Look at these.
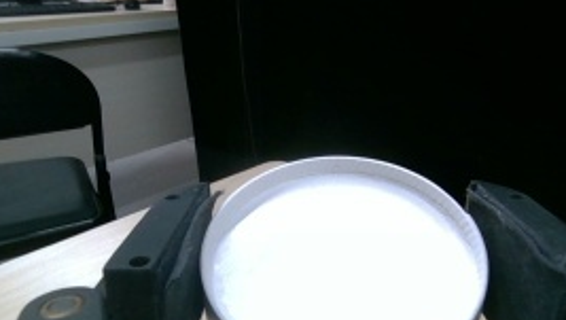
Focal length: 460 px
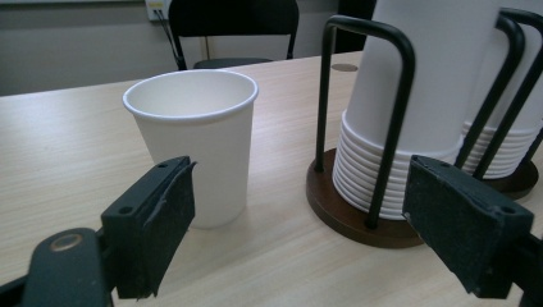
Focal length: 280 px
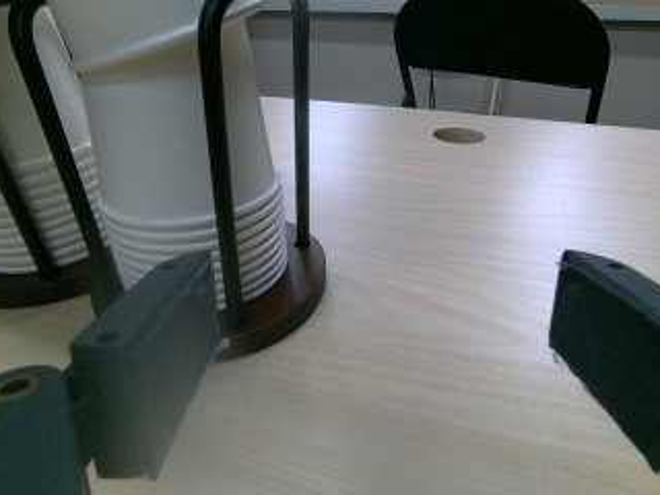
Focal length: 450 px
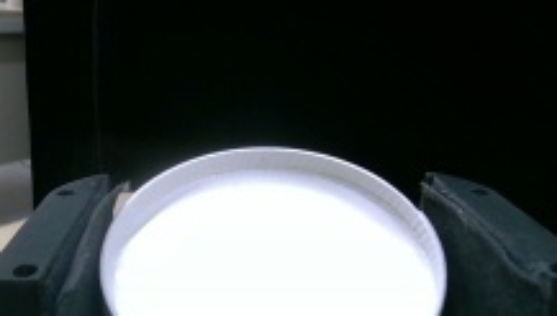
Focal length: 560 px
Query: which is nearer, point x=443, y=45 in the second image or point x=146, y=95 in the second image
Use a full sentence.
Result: Between point x=443, y=45 in the second image and point x=146, y=95 in the second image, the one that comes first in depth is point x=443, y=45 in the second image.
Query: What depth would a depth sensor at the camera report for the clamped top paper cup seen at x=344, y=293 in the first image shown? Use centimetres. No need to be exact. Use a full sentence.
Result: Along the camera's viewing axis, the clamped top paper cup seen at x=344, y=293 in the first image shown is 8 cm out.
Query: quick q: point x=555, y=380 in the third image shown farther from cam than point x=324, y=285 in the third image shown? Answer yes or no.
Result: no
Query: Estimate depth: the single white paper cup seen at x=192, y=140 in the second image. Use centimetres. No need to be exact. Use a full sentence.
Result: Measured from the camera, the single white paper cup seen at x=192, y=140 in the second image is 14 cm away.
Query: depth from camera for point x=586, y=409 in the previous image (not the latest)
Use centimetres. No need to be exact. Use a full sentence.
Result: The distance from the camera to point x=586, y=409 in the previous image (not the latest) comes out to 16 cm.
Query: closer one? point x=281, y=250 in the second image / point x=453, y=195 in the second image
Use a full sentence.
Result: Between point x=281, y=250 in the second image and point x=453, y=195 in the second image, the lens is nearest to point x=453, y=195 in the second image.
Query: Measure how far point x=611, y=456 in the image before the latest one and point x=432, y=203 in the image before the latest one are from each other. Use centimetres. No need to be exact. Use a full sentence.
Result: Point x=432, y=203 in the image before the latest one lies at a distance from point x=611, y=456 in the image before the latest one of about 19 cm.
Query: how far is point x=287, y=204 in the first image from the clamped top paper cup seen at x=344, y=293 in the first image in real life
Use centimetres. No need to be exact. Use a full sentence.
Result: The clamped top paper cup seen at x=344, y=293 in the first image and point x=287, y=204 in the first image sit about 3 cm from each other.
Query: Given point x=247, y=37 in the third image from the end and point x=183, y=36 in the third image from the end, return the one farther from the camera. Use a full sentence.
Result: Comparing point x=183, y=36 in the third image from the end and point x=247, y=37 in the third image from the end, the more distant object is point x=247, y=37 in the third image from the end.
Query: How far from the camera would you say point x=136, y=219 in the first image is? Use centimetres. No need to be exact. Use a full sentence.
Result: Point x=136, y=219 in the first image lies at roughly 49 cm from the camera.
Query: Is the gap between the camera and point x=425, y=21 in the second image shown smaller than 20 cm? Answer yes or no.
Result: yes
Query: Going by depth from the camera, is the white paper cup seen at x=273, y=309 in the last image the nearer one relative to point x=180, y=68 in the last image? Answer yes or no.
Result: yes
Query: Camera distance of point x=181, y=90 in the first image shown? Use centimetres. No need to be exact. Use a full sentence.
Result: Relative to the camera, point x=181, y=90 in the first image shown sits at a depth of 173 cm.
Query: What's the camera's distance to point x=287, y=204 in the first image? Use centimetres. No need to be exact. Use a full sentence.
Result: As far as I can tell, point x=287, y=204 in the first image is 10 cm from the camera.
